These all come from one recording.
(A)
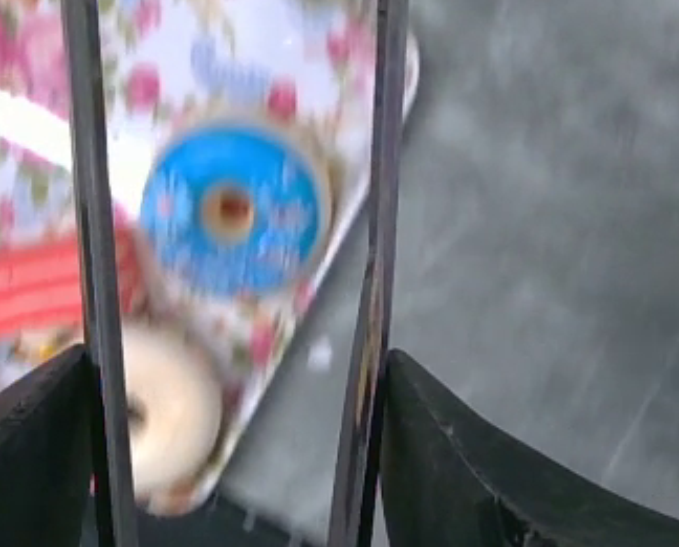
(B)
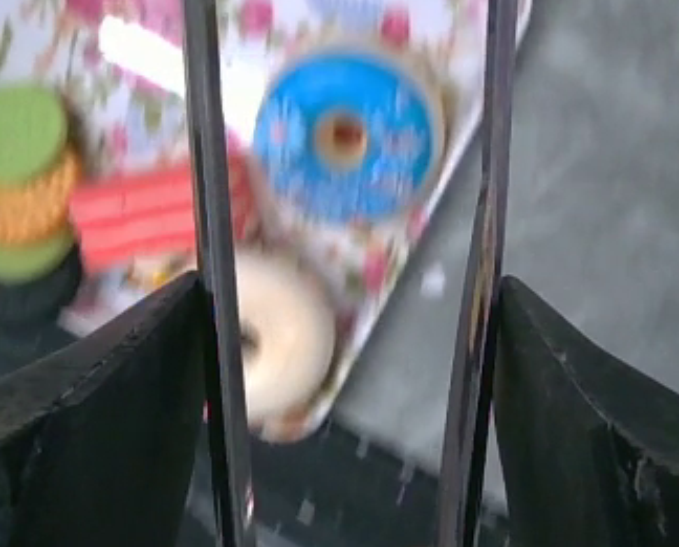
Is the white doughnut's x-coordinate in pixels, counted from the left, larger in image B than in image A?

yes

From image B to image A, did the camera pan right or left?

right

